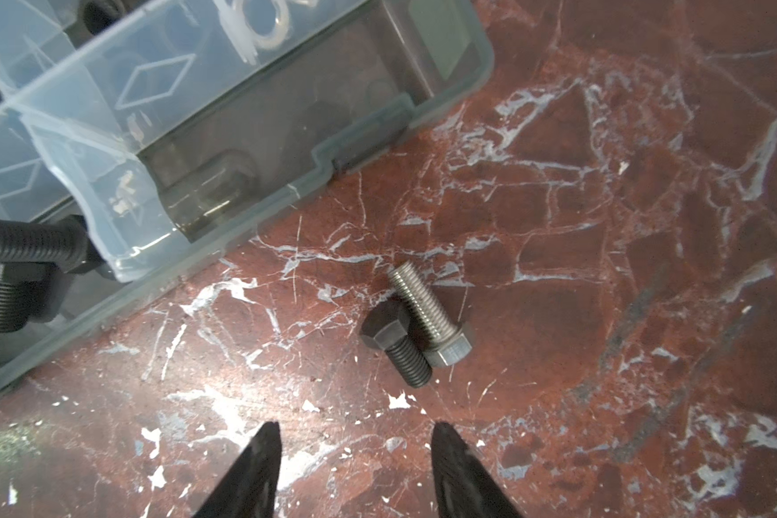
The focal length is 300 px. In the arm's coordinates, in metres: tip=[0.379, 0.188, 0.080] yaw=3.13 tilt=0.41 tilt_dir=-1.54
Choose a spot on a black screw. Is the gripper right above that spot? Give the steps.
Black screw: at (385, 324)
Spot straight below the gripper: (351, 355)
Offset right in the picture ~ 0.016 m
Offset up in the picture ~ 0.021 m
Picture right, in the arm's axes = (cos(yaw), sin(yaw)) = (cos(3.13), sin(3.13)) = (-1.000, 0.012)
Picture up, in the arm's axes = (-sin(yaw), cos(yaw)) = (-0.012, -1.000)
Move = offset right * picture right + offset up * picture up = 0.016 * (-1.000, 0.012) + 0.021 * (-0.012, -1.000) = (-0.016, -0.021) m
Target = tip + move = (0.379, 0.188) + (-0.016, -0.021) = (0.363, 0.167) m
Length of the move = sqrt((-0.016)**2 + (-0.021)**2) = 0.026 m
Lined up (within 0.02 m)? 0.026 >= 0.02, so no
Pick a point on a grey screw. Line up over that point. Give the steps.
Grey screw: at (450, 345)
Spot straight below the gripper: (351, 355)
Offset right in the picture ~ 0.047 m
Offset up in the picture ~ 0.013 m
Picture right, in the arm's axes = (cos(yaw), sin(yaw)) = (cos(3.13), sin(3.13)) = (-1.000, 0.012)
Picture up, in the arm's axes = (-sin(yaw), cos(yaw)) = (-0.012, -1.000)
Move = offset right * picture right + offset up * picture up = 0.047 * (-1.000, 0.012) + 0.013 * (-0.012, -1.000) = (-0.047, -0.012) m
Target = tip + move = (0.379, 0.188) + (-0.047, -0.012) = (0.332, 0.176) m
Length of the move = sqrt((-0.047)**2 + (-0.012)**2) = 0.049 m
Already lined up (within 0.02 m)? 0.049 >= 0.02, so no
